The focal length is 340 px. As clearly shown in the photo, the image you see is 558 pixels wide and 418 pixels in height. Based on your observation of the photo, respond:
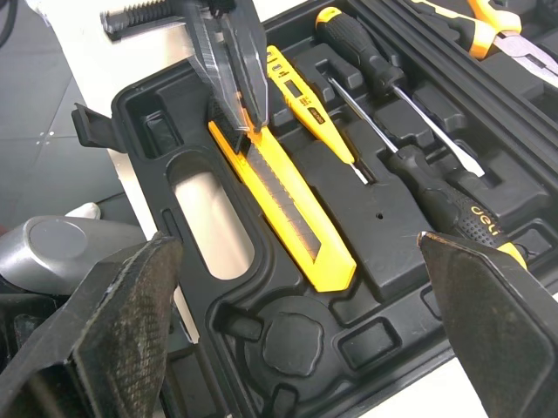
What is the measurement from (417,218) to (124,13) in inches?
7.69

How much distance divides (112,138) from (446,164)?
196mm

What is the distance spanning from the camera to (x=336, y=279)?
16.4 centimetres

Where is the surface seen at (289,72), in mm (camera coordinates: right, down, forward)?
(6, -91, 228)

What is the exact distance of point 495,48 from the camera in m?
0.209

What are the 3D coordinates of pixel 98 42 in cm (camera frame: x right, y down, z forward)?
(-16.3, -15.0, 30.4)

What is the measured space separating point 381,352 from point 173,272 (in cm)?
11.1

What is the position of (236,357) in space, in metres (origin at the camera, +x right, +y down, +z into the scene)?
(-0.020, 0.069, 0.156)

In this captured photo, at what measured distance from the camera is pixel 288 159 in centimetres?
19.4

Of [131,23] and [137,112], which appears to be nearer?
[131,23]

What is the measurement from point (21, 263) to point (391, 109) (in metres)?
0.351

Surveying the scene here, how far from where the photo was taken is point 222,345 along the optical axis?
0.155 m

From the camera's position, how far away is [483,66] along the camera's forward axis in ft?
0.642

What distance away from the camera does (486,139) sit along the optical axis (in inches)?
7.31

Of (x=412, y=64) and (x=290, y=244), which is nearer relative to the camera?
(x=290, y=244)

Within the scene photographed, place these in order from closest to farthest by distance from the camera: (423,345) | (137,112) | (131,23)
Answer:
(423,345), (131,23), (137,112)

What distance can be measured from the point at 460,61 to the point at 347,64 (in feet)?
0.222

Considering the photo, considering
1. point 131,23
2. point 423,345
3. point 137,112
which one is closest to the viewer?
point 423,345

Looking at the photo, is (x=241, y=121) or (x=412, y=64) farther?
(x=412, y=64)

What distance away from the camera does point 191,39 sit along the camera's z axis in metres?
0.154

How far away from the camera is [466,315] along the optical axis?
78 millimetres

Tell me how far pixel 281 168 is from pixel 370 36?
0.391ft

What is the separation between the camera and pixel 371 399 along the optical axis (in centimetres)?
13.2
